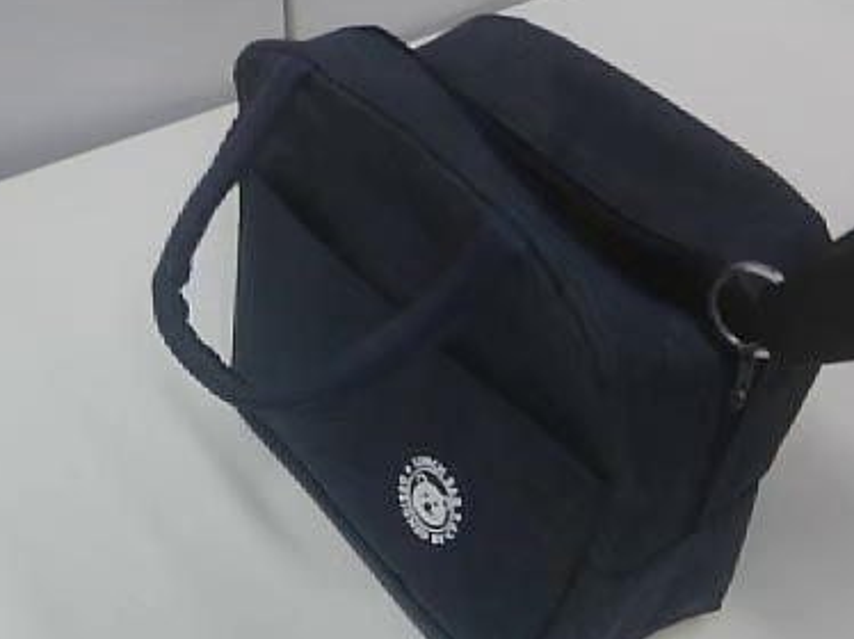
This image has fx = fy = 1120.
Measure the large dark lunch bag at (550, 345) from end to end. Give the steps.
Physical size ≈ 25.4 cm
Opposite edges: (280, 41), (736, 555)
Size in pixels = √((736 − 280)² + (555 − 41)²) = 687 px
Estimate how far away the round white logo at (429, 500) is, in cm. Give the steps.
Physical size ≈ 3.5 cm
Opposite edges: (415, 457), (444, 543)
Size in pixels = √((444 − 415)² + (543 − 457)²) = 91 px
Depth = focal length × physical size / size in pixels = 1120 × 3.5 / 91 = 43.1 cm
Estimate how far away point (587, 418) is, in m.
0.329
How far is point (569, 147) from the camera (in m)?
0.393
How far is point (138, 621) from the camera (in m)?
0.455
